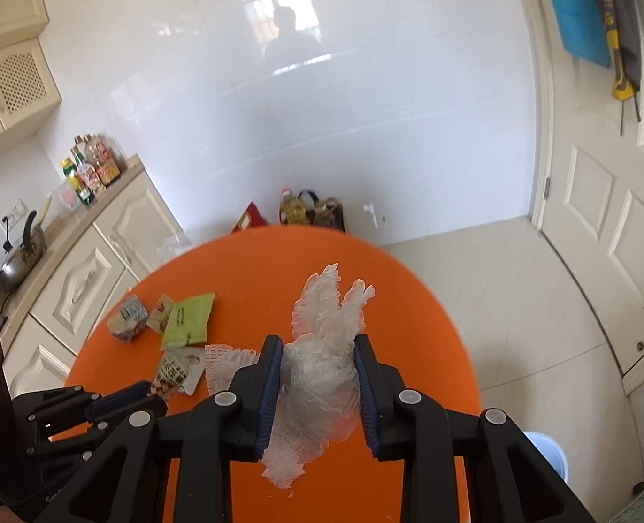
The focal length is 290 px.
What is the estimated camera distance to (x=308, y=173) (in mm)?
1168

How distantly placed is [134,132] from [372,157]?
3.400 ft

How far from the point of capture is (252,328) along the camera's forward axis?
0.993ft

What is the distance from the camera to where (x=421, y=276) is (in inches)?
47.84

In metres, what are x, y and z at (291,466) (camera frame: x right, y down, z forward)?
(-0.013, 0.090, 0.104)

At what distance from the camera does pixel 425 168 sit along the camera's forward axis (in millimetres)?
1142

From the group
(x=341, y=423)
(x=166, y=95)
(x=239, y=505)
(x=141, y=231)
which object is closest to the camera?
(x=341, y=423)

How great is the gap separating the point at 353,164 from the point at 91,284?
43.18 inches

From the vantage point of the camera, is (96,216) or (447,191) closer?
(96,216)

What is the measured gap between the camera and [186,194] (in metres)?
1.207

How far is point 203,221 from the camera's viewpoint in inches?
51.35

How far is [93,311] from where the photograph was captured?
29.20 inches

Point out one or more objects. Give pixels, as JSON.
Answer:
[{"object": "white door", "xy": [621, 204]}, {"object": "white net-like wrapper", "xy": [226, 364]}, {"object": "crumpled clear plastic glove", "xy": [320, 373]}]

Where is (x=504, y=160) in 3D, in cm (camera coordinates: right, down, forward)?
(84.2, -47.0, 108.1)

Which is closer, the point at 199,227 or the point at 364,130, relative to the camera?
the point at 364,130

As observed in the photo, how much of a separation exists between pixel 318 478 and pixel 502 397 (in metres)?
0.870

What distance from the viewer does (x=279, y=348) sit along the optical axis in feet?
0.355

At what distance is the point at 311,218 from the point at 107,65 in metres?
1.152
